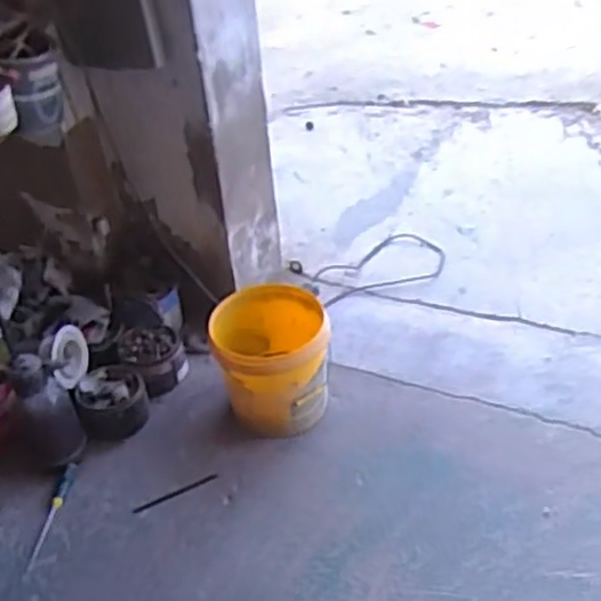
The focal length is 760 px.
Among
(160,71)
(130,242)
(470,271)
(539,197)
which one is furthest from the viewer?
(539,197)

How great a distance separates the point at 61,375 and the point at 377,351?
76.8cm

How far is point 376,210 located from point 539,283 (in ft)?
2.196

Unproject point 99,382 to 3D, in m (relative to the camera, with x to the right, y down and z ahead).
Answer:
(-0.472, 0.194, 1.814)

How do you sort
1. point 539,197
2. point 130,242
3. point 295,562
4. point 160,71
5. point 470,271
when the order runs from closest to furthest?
point 295,562 < point 160,71 < point 130,242 < point 470,271 < point 539,197

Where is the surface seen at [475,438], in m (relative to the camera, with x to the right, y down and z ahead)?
(0.393, 0.309, 1.672)

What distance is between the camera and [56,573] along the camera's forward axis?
4.935 feet

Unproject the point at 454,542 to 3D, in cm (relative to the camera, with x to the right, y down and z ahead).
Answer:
(30.1, 47.4, 145.8)

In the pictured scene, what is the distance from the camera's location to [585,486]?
1546mm

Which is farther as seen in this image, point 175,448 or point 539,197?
point 539,197

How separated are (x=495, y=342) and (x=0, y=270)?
4.035 ft

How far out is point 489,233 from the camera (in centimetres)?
240.9

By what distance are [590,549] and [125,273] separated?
1256mm

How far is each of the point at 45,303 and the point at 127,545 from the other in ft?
2.258

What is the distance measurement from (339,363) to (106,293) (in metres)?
0.614

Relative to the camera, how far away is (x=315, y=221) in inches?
101.40

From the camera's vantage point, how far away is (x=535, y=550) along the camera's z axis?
1.431m

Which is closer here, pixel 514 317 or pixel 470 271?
pixel 514 317

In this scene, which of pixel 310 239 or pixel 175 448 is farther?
pixel 310 239

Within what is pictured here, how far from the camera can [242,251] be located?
77.98 inches

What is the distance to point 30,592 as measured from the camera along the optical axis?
58.04 inches

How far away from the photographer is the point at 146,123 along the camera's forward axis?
5.755ft

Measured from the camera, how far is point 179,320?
6.634ft
